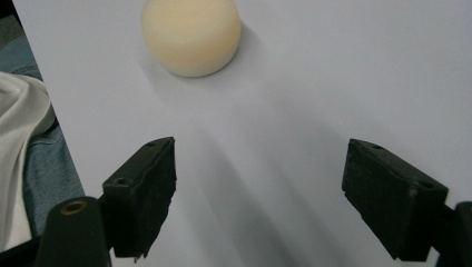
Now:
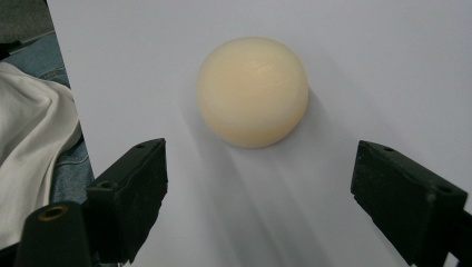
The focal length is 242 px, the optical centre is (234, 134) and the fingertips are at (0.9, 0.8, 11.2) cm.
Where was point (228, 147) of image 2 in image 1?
[178, 79]
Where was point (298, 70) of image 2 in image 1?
[227, 1]
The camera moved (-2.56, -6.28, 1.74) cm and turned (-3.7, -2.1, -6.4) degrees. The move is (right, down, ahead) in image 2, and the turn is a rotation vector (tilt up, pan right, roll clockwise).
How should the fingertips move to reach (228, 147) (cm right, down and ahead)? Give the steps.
Match in image 1: (178, 79)
Lens distortion: small
Without the rotation = (178, 79) rotated by (3.7, 2.1, 6.4) degrees = (194, 57)
Disparity in y = 57 - 147 = -90 px
Pixels from centre = 57 - 134 = -77 px
Depth = (focal length × move down - pixels from centre × move ahead) / disparity = (242 × (-6.28) - (-77) × 1.74) / (-90) = (-1519.76 - (-133.98)) / (-90) = -1385.78 / (-90) = 15.4 cm
Right of the camera = (x - centre x) × depth / focal length = (228 - 234) × 15.4 / 242 = -0.4 cm
Down from the camera = (y - centre y) × depth / focal length = (147 - 134) × 15.4 / 242 = 0.8 cm
From the fingertips = (right, down, depth) - fingertips = (-0.4, 0.8, 15.4) - (0.9, 0.8, 11.2) = (-1.3, 0.0, 4.2) cm
Would the fingertips close on that exact spot? no
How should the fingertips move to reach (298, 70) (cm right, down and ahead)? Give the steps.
Match in image 1: (227, 1)
Lens distortion: small
Without the rotation = (227, 1) rotated by (3.7, 2.1, 6.4) degrees = (252, -20)
Disparity in y = -20 - 70 = -90 px
Pixels from centre = -20 - 134 = -154 px
Depth = (focal length × move down - pixels from centre × move ahead) / disparity = (242 × (-6.28) - (-154) × 1.74) / (-90) = (-1519.76 - (-267.96)) / (-90) = -1251.8 / (-90) = 13.9 cm
Right of the camera = (x - centre x) × depth / focal length = (298 - 234) × 13.9 / 242 = 3.7 cm
Down from the camera = (y - centre y) × depth / focal length = (70 - 134) × 13.9 / 242 = -3.7 cm
From the fingertips = (right, down, depth) - fingertips = (3.7, -3.7, 13.9) - (0.9, 0.8, 11.2) = (2.8, -4.5, 2.7) cm
Would the fingertips close on that exact spot? no
